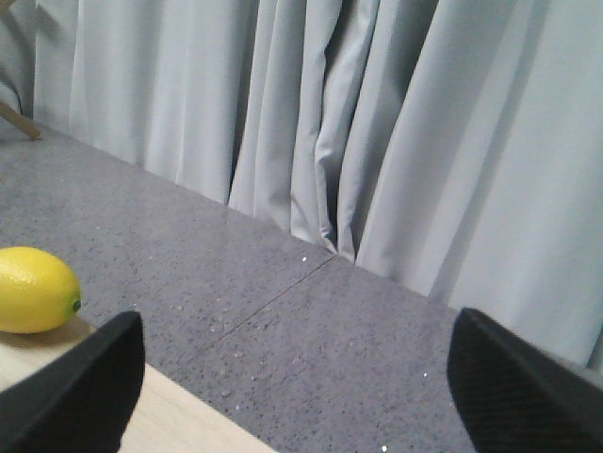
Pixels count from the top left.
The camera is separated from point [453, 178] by 56.6 centimeters.
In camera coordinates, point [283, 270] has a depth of 57.4 centimeters.
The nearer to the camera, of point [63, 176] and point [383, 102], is point [383, 102].
